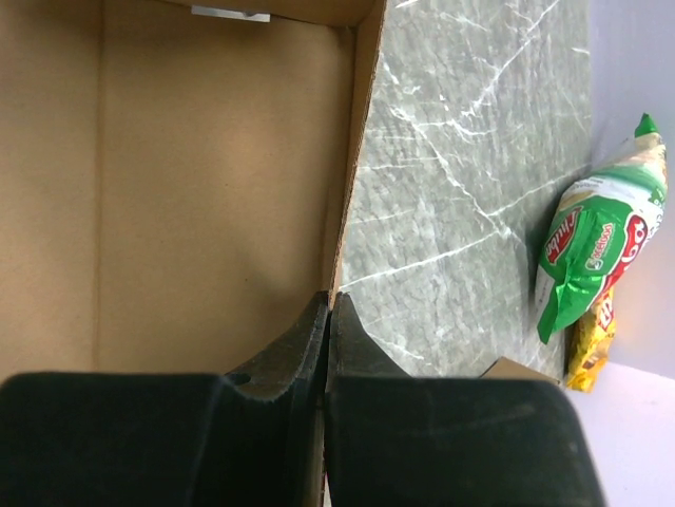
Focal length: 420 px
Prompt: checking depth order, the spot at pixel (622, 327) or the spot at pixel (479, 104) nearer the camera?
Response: the spot at pixel (479, 104)

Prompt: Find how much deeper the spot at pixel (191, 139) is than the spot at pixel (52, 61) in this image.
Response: 2.9cm

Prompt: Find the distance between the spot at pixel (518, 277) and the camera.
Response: 46.4cm

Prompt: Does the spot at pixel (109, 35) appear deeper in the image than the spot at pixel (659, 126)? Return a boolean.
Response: false

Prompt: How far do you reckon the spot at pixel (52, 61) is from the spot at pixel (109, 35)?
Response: 2.2cm

